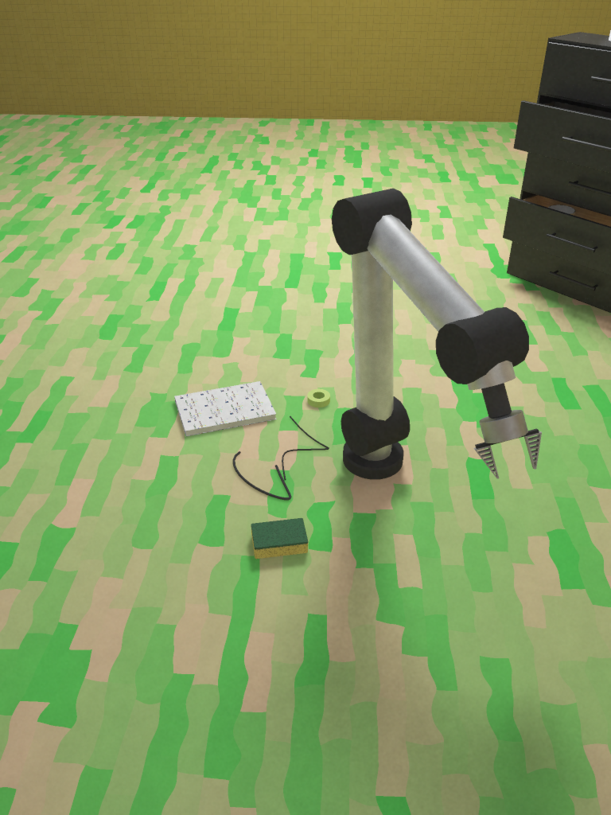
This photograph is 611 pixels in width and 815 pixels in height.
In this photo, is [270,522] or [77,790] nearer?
[77,790]

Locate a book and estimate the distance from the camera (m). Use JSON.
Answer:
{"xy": [224, 408], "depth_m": 1.874}

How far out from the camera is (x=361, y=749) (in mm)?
1146

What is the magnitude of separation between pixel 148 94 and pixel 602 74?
3.049 m

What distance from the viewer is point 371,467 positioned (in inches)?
65.19

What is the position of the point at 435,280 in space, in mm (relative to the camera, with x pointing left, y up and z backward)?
(-235, 229, -1299)

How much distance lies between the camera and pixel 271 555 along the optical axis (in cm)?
147.2

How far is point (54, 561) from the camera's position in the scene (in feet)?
4.813

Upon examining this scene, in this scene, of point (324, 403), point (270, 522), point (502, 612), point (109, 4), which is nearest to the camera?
point (502, 612)

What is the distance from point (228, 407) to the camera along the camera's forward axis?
1.877 m

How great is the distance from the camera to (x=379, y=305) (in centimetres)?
148.1

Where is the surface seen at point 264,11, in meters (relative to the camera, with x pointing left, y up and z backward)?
(0.231, 2.227, -4.052)

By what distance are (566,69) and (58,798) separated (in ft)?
7.295

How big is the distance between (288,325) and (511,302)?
0.759m

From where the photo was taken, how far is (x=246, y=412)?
1.859 m

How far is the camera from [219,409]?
1.871m

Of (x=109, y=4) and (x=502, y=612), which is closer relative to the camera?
(x=502, y=612)

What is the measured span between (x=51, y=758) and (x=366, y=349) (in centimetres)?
94.8
